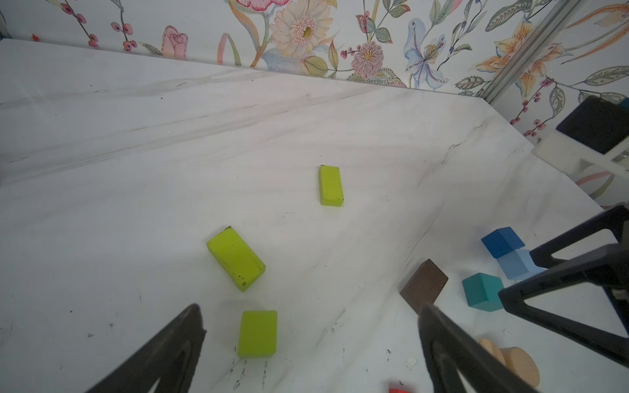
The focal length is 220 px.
If the photo were rotated 180 degrees, would the yellow-green block at (x=228, y=247) be to the left or right of the dark blue block at (x=501, y=242)?
right

After a left-right flip of the picture, where would the yellow-green block at (x=228, y=247) sit relative to the dark blue block at (x=501, y=242): left or right?
right

Which direction, right or left, in the camera's frame, would you tell someone to slide the teal block at (x=483, y=285) so it sits level with the gripper side to side?
left

